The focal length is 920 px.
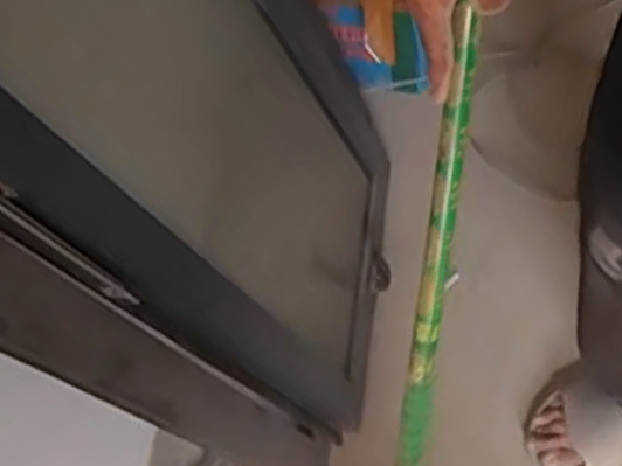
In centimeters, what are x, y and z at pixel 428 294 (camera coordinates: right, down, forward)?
(8.7, 4.5, 67.5)

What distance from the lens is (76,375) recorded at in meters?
0.709

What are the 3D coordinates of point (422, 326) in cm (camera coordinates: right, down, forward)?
(8.4, 6.9, 68.6)

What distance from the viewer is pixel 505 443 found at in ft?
3.904

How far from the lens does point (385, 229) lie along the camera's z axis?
1272mm

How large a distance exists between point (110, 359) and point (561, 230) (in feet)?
2.440

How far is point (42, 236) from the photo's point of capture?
66.5cm

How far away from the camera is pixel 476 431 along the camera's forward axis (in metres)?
1.190

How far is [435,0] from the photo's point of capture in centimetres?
54.4

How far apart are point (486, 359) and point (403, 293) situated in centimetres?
14.1

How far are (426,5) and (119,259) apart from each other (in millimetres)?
362

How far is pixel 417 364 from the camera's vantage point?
697 mm

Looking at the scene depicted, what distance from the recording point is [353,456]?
1195mm

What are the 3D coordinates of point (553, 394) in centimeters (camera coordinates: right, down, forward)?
(30.8, 20.6, 114.6)

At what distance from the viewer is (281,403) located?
1069 millimetres
